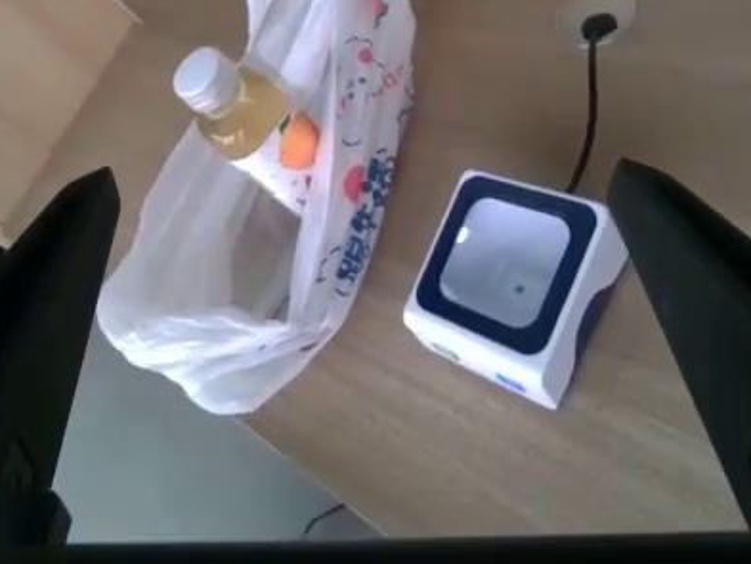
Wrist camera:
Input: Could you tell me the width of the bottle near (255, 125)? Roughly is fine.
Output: 6 cm
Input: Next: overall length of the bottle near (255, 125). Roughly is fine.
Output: 11 cm
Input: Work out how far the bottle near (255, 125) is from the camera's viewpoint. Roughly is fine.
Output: 41 cm
